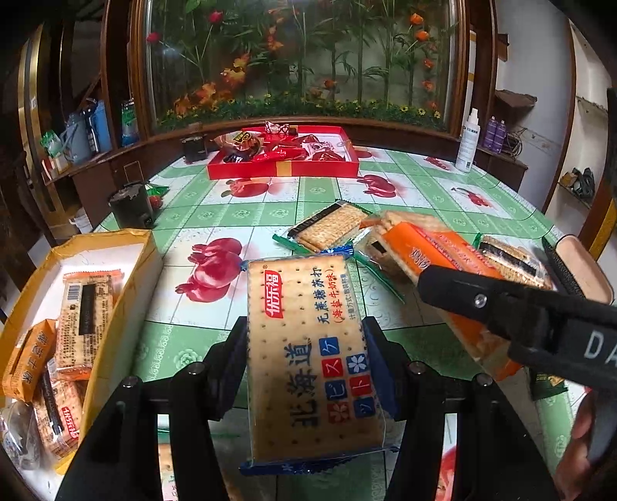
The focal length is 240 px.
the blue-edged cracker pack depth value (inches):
3.9
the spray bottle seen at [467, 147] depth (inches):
17.5
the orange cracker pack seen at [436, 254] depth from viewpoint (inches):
4.1
